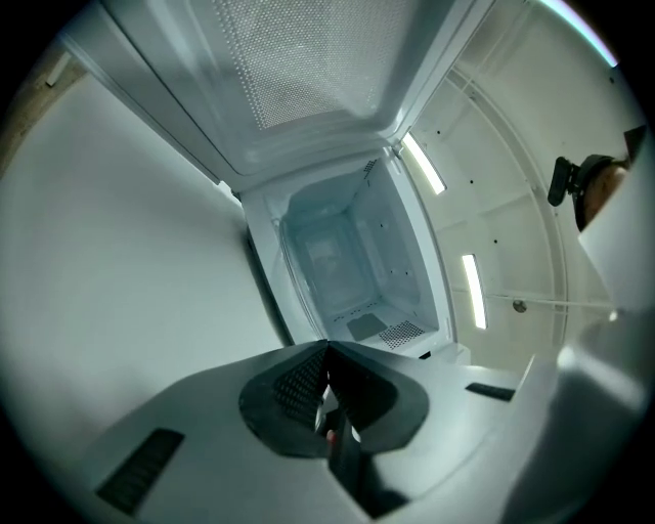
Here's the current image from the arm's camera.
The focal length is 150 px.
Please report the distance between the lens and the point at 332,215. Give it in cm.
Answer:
44 cm
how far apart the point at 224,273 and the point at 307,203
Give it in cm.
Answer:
25 cm
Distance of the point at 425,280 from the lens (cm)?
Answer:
21 cm
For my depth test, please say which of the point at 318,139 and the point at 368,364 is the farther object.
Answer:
The point at 318,139
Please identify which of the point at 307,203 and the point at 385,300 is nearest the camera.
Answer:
The point at 307,203
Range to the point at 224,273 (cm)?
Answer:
13 cm
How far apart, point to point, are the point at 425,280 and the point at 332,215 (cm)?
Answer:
31 cm
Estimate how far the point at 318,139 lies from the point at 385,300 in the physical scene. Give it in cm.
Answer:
39 cm
